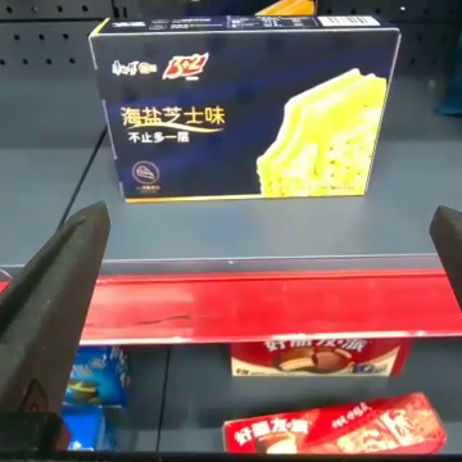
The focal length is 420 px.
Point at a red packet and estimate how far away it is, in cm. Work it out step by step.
Pixel: (392, 425)
Edges: (225, 423), (440, 423)
Span in the image = 440 − 225 = 215 px
Actual span ≈ 23.7 cm
Depth = focal length × actual span ÷ span in the image = 420 × 23.7 ÷ 215 = 46.3 cm
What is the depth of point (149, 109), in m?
0.232
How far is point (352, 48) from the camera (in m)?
0.215
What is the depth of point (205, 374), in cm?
61.9
